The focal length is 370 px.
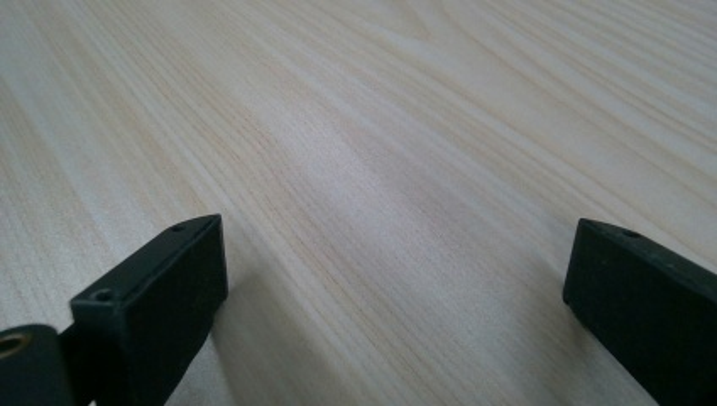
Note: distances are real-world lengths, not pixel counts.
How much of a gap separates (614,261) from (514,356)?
3.5 cm

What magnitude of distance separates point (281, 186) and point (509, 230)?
6.9cm

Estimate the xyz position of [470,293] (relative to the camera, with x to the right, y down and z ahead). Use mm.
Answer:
(30, 24, 98)

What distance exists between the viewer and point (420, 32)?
0.479ft

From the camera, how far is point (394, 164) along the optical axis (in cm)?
11.7

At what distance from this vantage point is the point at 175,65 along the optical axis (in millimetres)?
139

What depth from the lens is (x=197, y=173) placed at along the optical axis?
0.380ft

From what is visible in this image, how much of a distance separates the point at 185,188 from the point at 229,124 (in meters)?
0.027

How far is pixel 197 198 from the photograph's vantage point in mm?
112

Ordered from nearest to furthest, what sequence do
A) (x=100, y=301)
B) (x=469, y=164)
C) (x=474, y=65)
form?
1. (x=100, y=301)
2. (x=469, y=164)
3. (x=474, y=65)

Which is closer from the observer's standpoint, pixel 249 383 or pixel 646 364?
pixel 646 364

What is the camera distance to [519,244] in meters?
0.104

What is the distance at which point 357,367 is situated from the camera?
89mm

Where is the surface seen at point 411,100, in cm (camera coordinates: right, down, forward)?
(1.9, -3.6, 12.9)

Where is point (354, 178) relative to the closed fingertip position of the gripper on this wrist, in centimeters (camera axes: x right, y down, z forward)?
(-1.0, -1.4, 0.2)

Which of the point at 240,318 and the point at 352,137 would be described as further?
the point at 352,137

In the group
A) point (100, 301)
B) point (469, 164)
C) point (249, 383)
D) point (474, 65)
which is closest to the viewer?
point (100, 301)

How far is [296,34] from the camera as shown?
14.6cm

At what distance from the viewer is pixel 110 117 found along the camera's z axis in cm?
12.7

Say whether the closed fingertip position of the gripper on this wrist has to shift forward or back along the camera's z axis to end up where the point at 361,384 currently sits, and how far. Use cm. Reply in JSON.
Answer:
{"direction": "back", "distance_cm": 2.5}

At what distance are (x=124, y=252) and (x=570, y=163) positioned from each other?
138 mm

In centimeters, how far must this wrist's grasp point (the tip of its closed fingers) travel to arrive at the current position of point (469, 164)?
3.3

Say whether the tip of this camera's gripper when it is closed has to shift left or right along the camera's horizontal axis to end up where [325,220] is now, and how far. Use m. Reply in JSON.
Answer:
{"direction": "left", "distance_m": 0.018}

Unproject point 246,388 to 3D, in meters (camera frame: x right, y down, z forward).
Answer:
(-0.027, 0.044, 0.088)

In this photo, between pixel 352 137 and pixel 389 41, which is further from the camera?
pixel 389 41

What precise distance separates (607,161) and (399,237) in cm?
7.3

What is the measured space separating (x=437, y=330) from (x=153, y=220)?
87 mm
